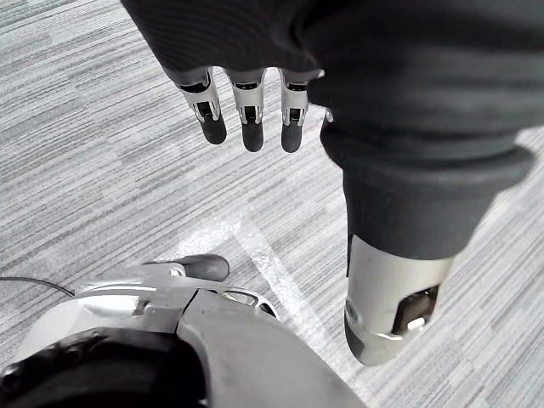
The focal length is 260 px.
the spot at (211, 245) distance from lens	56.4 centimetres
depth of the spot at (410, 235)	6.7 centimetres
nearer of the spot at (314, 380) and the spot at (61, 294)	the spot at (314, 380)
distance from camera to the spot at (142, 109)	57.1 centimetres
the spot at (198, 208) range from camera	56.8 centimetres
